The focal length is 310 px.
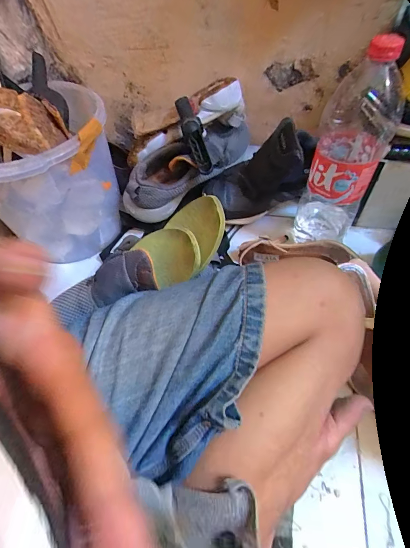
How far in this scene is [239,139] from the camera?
0.597 metres

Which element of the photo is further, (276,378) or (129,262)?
(129,262)

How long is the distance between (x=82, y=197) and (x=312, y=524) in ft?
1.855

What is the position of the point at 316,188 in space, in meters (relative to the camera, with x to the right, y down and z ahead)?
(0.161, -0.124, 0.444)

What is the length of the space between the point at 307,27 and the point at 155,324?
521mm

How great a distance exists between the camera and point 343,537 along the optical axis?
1.148 feet

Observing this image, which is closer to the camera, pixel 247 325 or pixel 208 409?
pixel 208 409

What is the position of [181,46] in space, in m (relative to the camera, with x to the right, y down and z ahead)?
(-0.042, -0.413, 0.536)

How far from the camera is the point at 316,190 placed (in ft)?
1.462

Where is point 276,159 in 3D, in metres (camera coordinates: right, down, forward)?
(0.108, -0.173, 0.459)

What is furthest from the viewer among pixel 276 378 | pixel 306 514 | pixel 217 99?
pixel 217 99

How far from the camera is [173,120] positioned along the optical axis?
21.02 inches

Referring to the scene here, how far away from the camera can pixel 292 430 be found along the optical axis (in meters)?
0.276

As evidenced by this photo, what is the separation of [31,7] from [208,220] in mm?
523

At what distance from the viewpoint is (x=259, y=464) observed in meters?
0.266

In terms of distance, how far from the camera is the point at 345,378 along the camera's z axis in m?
0.316

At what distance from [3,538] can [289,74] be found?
2.164 ft

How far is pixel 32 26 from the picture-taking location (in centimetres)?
53.2

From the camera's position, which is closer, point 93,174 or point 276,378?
point 276,378

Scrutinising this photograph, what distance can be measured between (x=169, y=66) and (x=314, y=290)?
529mm

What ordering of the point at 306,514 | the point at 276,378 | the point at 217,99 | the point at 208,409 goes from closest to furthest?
the point at 208,409 < the point at 276,378 < the point at 306,514 < the point at 217,99

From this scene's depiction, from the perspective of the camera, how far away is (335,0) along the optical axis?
0.429 metres

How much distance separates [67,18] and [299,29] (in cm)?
40.7
